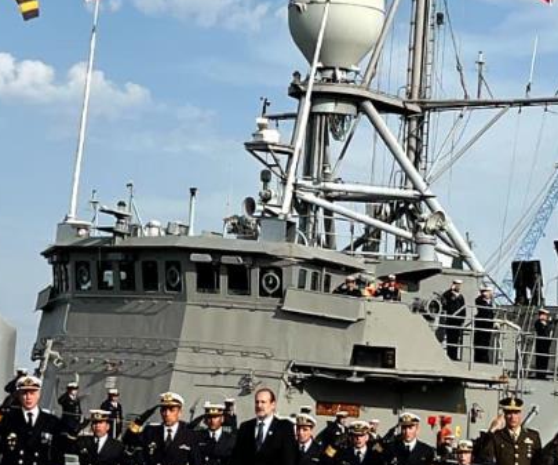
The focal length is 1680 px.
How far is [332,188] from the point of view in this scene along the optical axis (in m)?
30.9

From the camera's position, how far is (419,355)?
26393 mm

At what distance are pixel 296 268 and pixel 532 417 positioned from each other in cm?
626

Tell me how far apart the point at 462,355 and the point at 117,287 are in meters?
5.94

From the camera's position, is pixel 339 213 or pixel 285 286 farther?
pixel 339 213

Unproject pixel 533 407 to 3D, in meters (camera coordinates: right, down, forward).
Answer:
(4.32, 2.96, 28.30)

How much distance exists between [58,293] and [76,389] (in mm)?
4294

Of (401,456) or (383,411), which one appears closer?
(401,456)

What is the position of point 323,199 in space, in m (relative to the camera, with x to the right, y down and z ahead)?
(0.81, -0.60, 30.73)

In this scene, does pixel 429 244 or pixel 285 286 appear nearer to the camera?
pixel 285 286

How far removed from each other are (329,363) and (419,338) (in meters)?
1.78

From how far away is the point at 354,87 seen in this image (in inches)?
1213

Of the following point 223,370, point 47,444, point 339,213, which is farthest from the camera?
point 339,213

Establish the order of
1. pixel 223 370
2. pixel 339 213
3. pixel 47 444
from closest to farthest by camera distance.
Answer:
pixel 47 444, pixel 223 370, pixel 339 213

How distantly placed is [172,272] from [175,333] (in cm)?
94

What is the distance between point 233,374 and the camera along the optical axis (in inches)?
974

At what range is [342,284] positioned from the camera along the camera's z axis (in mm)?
26192

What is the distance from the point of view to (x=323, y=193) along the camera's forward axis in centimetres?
3090

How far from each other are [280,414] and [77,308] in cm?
386

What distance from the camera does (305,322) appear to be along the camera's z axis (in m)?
25.3

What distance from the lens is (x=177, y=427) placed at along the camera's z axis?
41.9 feet

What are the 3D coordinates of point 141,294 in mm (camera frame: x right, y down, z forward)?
(-2080, 937, 25376)

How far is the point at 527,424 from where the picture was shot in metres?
28.6
